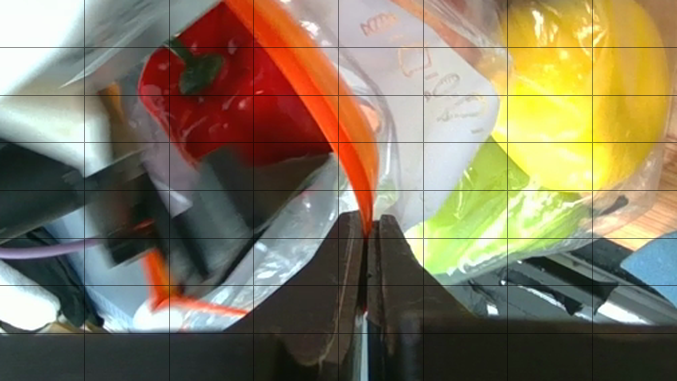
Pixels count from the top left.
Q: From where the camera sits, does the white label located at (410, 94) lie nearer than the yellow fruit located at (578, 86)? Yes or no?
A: Yes
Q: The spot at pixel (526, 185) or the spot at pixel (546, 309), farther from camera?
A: The spot at pixel (546, 309)
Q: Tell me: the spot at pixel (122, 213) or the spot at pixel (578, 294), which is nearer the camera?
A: The spot at pixel (122, 213)
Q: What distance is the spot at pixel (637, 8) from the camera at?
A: 18.7 cm
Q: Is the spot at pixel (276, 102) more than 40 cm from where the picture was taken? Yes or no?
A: No
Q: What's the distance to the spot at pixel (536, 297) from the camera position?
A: 33.0 cm
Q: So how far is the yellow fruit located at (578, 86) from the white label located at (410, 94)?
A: 6.2 cm
